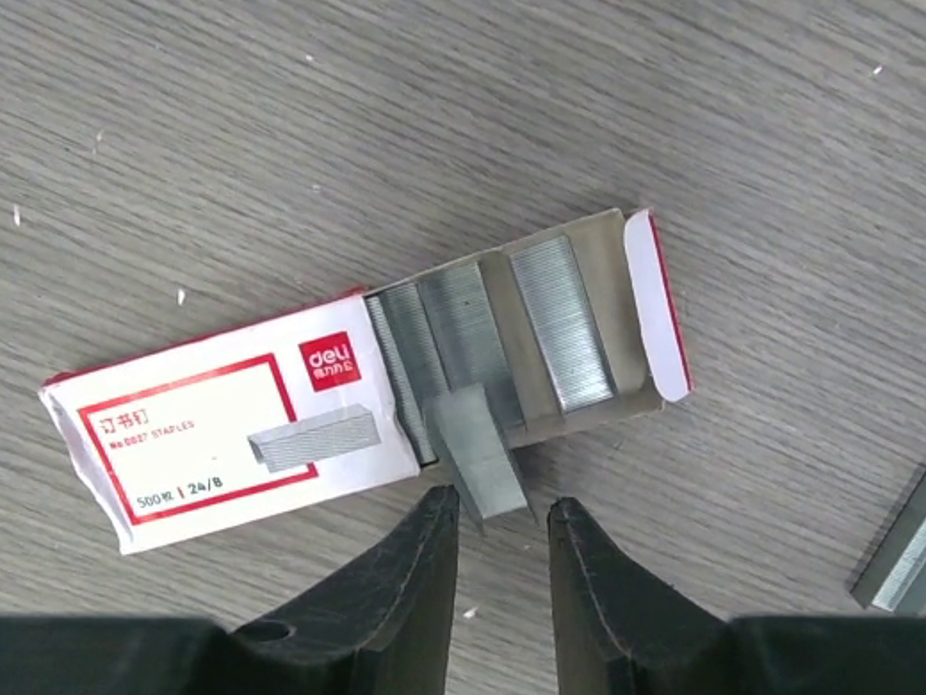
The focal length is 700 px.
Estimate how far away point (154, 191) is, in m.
0.137
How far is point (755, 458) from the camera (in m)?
0.155
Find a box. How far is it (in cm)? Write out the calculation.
Location: (268, 417)
Edge pixels: (80, 475), (671, 298)
Apparent size = √((671 − 80)² + (475 − 298)²) = 617 px
Real size ≈ 12.3 cm
Distance = focal length × real size / apparent size = 700 × 12.3 / 617 = 14.0 cm
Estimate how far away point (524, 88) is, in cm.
13.3
